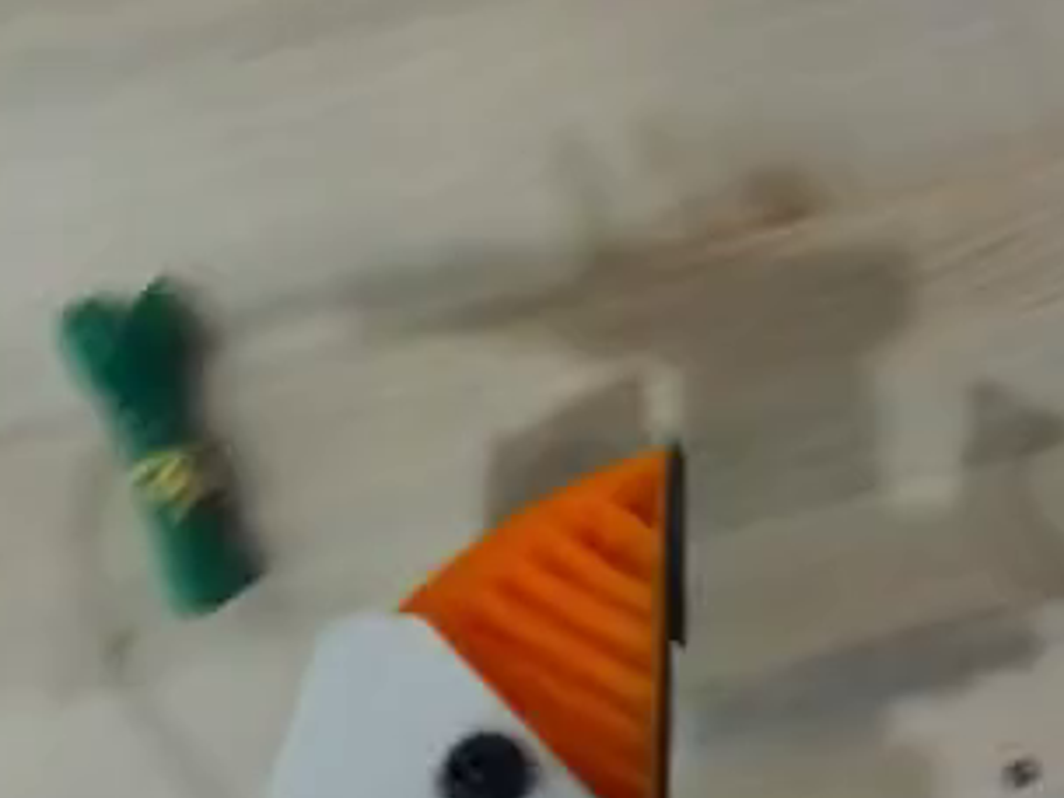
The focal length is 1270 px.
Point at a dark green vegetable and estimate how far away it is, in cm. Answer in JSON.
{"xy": [155, 446], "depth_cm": 37.6}
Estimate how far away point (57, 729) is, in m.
0.399
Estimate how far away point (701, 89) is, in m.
0.404
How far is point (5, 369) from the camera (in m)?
0.391
